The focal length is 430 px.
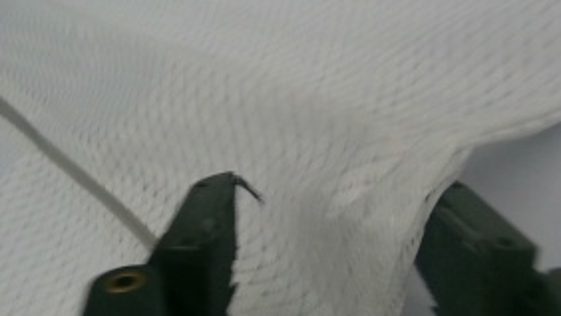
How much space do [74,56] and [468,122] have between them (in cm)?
22.0

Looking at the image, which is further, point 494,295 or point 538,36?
point 538,36

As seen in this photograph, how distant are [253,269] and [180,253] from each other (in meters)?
0.089

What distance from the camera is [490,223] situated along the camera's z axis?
76 mm

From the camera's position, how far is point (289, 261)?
15.0 centimetres

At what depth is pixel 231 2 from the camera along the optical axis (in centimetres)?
24.5

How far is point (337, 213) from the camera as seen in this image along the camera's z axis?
0.455 ft

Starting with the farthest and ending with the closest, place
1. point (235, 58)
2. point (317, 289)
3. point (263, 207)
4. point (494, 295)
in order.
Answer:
1. point (235, 58)
2. point (263, 207)
3. point (317, 289)
4. point (494, 295)

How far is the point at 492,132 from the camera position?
14.0cm

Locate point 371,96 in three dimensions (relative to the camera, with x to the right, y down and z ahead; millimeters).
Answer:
(38, -25, 180)

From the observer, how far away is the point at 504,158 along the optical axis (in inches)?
5.67

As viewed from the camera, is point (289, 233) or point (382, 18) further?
point (382, 18)

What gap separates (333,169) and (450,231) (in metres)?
0.082

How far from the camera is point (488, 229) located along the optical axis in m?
0.074

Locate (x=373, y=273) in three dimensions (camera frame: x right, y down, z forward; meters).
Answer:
(0.023, 0.029, 0.106)

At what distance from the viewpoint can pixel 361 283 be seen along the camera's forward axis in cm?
11.2

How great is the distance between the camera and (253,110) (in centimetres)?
18.7

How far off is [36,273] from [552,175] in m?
0.209

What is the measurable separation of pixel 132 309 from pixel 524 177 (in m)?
0.121

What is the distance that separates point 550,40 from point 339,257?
118 mm

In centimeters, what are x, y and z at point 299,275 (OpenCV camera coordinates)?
(0.6, 3.9, 14.3)

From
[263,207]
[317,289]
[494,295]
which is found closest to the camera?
[494,295]

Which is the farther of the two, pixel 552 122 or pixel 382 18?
pixel 382 18
